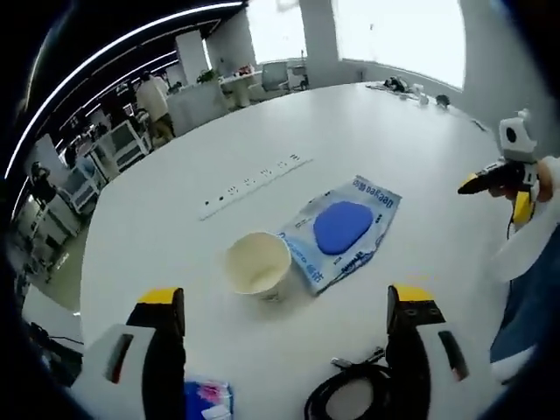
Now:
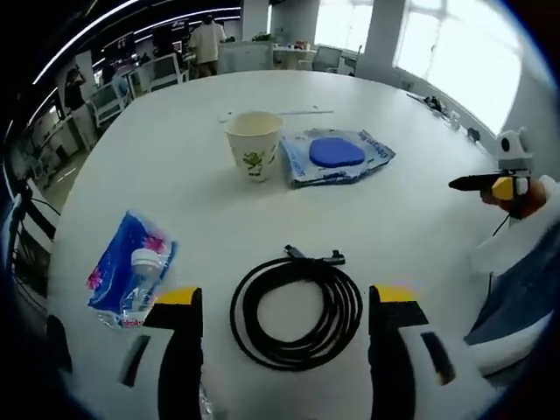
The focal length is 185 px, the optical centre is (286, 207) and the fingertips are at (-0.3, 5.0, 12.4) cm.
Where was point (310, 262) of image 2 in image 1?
[358, 366]
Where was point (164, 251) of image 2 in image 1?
[223, 399]
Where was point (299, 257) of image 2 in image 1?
[348, 366]
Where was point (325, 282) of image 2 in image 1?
[374, 376]
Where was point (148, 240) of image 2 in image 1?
[204, 392]
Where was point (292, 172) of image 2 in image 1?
[310, 282]
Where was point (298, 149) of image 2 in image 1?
[304, 242]
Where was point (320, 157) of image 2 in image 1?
[330, 243]
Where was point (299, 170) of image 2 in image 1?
[315, 272]
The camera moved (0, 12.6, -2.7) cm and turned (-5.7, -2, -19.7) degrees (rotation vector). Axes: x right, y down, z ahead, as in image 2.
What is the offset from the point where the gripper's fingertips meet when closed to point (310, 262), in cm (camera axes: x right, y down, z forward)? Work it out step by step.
In image 1: (358, 366)
Lens distortion: too large to triangulate
Estimated depth ≈ 17.4 cm
Right of the camera = (x - centre x) × depth / focal length = (310 - 286) × 17.4 / 185 = 2.3 cm
Down from the camera = (y - centre y) × depth / focal length = (262 - 207) × 17.4 / 185 = 5.2 cm
Offset = (right, down, depth) - fingertips = (2.3, 5.2, 17.4) - (-0.3, 5.0, 12.4) = (2.6, 0.2, 5.0) cm
Between the fingers? no
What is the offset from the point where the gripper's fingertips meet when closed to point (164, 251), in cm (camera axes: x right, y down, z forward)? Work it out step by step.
In image 1: (223, 399)
Lens distortion: too large to triangulate
Estimated depth ≈ 17.4 cm
Right of the camera ≈ -14.1 cm
Down from the camera ≈ 5.0 cm
Offset = (right, down, depth) - fingertips = (-14.1, 5.0, 17.4) - (-0.3, 5.0, 12.4) = (-13.8, 0.0, 5.0) cm
Between the fingers? no
